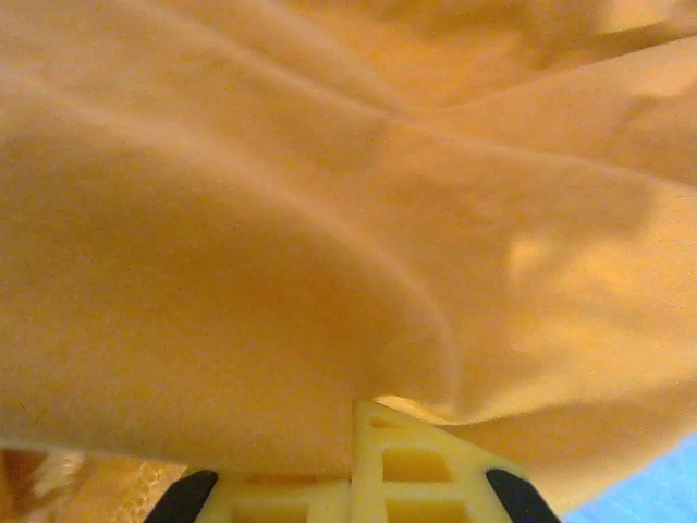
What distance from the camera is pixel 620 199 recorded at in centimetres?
13.7

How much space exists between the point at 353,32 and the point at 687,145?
14.4 cm

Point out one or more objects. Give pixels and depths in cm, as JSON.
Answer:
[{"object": "t-shirt", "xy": [328, 196], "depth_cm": 16.3}]

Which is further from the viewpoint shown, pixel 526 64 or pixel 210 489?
pixel 526 64

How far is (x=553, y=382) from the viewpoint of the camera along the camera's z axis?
0.428ft

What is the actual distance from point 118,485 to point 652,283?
18.5cm

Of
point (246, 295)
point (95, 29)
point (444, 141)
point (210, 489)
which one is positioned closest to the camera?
point (210, 489)

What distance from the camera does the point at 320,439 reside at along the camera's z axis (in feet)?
0.25

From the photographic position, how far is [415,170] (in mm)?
163

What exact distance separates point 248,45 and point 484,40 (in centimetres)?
10.7

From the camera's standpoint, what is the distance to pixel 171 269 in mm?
125

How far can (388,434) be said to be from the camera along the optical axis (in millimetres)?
79

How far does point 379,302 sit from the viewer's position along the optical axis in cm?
13.0

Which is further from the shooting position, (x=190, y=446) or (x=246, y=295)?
(x=246, y=295)

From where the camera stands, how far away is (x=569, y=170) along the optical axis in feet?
0.47

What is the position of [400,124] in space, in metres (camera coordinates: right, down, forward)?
(0.023, -0.056, 0.174)

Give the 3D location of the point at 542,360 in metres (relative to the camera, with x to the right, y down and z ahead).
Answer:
(0.062, 0.030, 0.132)
